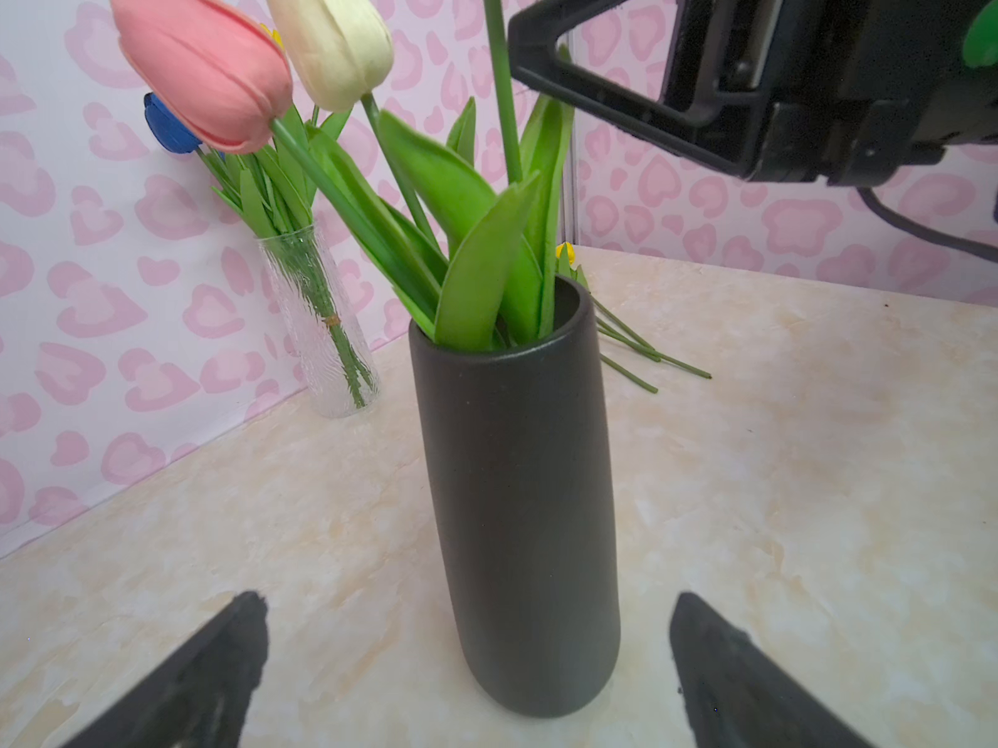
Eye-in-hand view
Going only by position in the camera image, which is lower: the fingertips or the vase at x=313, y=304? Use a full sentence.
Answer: In the camera image, the fingertips appear lower than the vase at x=313, y=304.
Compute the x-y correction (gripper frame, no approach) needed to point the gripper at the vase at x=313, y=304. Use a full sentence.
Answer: To center the vase at x=313, y=304 on the tool axis, the gripper moves 6.0 in left and 2.0 in down.
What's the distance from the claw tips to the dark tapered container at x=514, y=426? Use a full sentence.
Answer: The distance separating the dark tapered container from the fingertips is 2.4 in.
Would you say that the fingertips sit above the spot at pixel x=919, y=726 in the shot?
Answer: Yes.
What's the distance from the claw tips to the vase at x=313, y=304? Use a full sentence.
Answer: The distance separating the vase at x=313, y=304 from the fingertips is 16.0 in.
